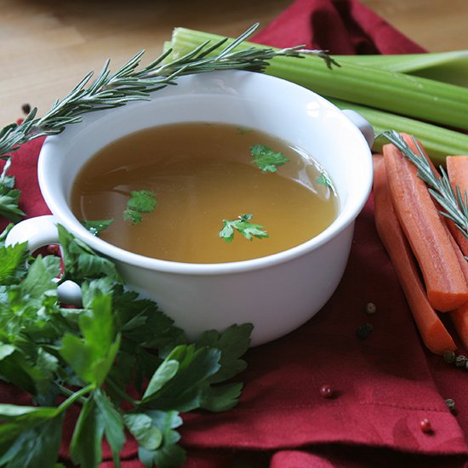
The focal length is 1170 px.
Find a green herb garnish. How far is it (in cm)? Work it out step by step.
Pixel: (242, 229)
Opposite edges: (221, 229), (267, 233)
Apparent span = sqrt((267 - 221)**2 + (233 - 229)**2) = 46 px
Physical span ~ 1.8 cm
Depth = focal length * physical span / apparent span = 1170 * 1.8 / 46 = 45.8 cm
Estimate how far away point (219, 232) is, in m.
0.45
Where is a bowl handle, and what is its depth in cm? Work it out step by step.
Pixel: (40, 239)
Opposite edges: (25, 219), (79, 305)
Apparent span = sqrt((79 - 25)**2 + (305 - 219)**2) = 102 px
Physical span ~ 3.6 cm
Depth = focal length * physical span / apparent span = 1170 * 3.6 / 102 = 41.3 cm
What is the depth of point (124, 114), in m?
0.48
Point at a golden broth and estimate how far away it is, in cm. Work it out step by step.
Pixel: (202, 194)
Opposite edges: (74, 186), (337, 202)
Apparent span = sqrt((337 - 74)**2 + (202 - 186)**2) = 263 px
Physical span ~ 10.6 cm
Depth = focal length * physical span / apparent span = 1170 * 10.6 / 263 = 47.2 cm
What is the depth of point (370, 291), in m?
0.47
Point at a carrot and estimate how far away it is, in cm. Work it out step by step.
Pixel: (406, 266)
Opposite edges: (375, 159), (440, 353)
Apparent span = sqrt((440 - 375)**2 + (353 - 159)**2) = 205 px
Physical span ~ 8.3 cm
Depth = focal length * physical span / apparent span = 1170 * 8.3 / 205 = 47.4 cm
